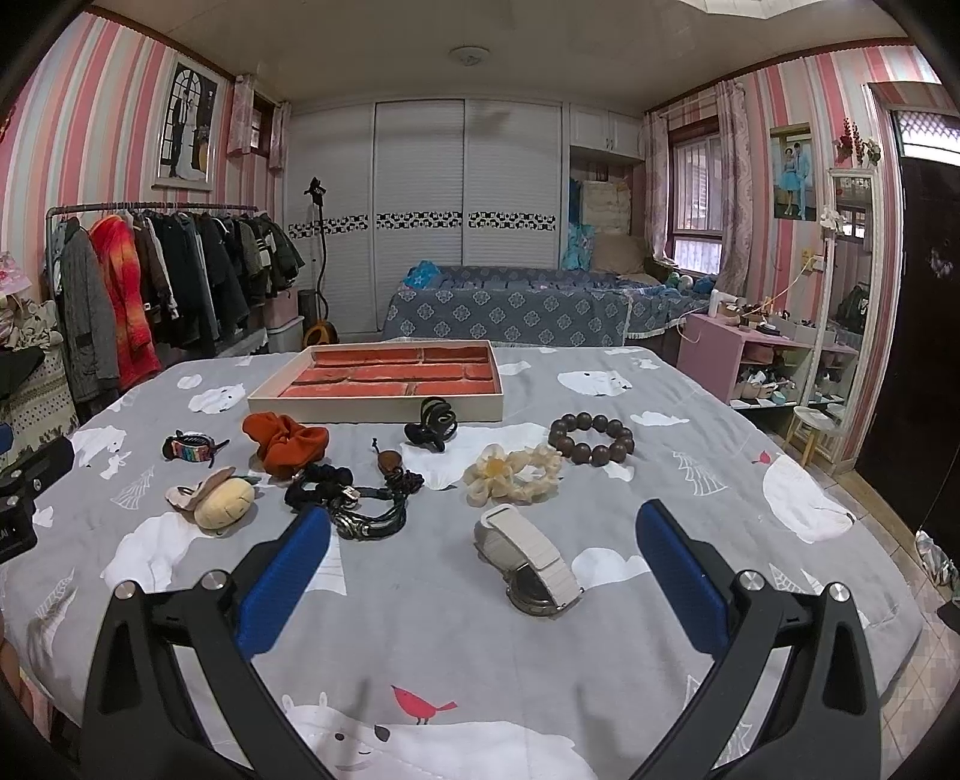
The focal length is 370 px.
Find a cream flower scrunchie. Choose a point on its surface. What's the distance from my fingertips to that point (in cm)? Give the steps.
Where the fingertips would meet: pixel (484, 496), depth ≈ 12.9 cm
Cream flower scrunchie: pixel (510, 473), depth ≈ 28.8 cm
Forward = object depth − fingertip depth = 28.8 − 12.9 = 15.9 cm
Right of the fingertips ≈ 2.2 cm
Down from the fingertips ≈ 2.6 cm
Distance = √(forward² + right² + down²) = √(15.9² + 2.2² + 2.6²) = 16.3 cm
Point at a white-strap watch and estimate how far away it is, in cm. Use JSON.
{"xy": [531, 558], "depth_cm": 20.0}
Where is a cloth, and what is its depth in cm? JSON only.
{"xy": [480, 660], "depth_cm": 16.4}
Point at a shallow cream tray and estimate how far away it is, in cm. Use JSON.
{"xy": [384, 407], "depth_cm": 41.5}
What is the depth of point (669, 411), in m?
0.437
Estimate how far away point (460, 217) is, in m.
3.402
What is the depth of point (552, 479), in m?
0.299
